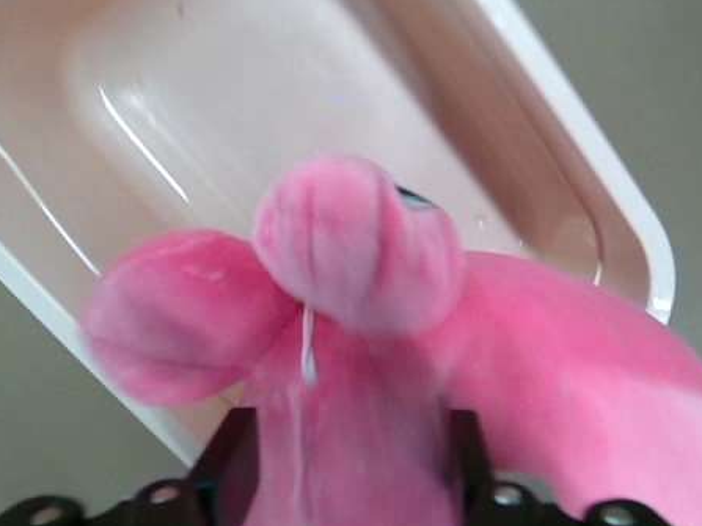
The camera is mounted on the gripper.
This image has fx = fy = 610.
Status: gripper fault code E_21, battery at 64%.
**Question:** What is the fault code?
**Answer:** The fault code is E_21.

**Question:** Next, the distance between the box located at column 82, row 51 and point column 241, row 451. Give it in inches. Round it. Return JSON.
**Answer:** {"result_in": 12}

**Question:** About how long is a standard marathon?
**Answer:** A standard marathon is about 42.2 kilometres long.

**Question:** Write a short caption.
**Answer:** A robot gripper holds a soft plush above a shiny, pale container.

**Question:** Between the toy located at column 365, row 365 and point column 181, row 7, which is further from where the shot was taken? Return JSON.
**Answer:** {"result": "point column 181, row 7"}

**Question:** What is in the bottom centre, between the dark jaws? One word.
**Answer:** Toy

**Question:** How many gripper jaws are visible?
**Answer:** There are two gripper jaws visible.

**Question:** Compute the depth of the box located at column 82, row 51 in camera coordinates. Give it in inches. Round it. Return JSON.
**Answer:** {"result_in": 15}

